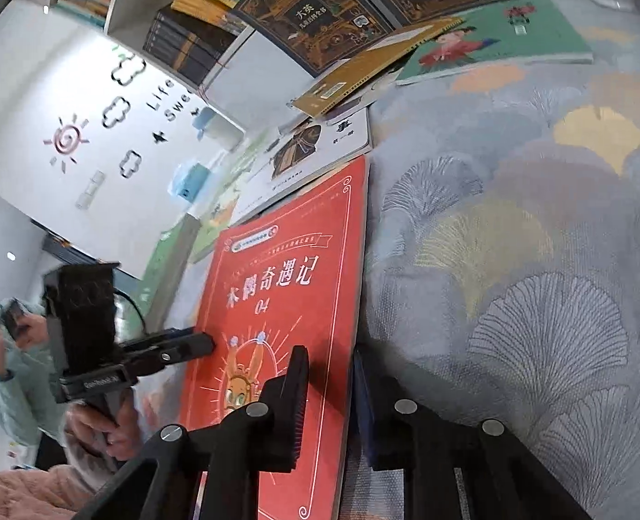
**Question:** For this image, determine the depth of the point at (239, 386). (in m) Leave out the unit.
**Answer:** 0.161

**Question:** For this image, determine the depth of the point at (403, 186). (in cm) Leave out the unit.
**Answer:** 14.8

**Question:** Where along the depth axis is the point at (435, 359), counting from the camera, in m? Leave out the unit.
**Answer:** 0.092

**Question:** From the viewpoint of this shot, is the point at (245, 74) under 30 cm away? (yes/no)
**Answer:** no

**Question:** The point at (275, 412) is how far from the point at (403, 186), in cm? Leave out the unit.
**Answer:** 12.8

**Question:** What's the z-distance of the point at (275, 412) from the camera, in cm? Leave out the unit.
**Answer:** 7.6

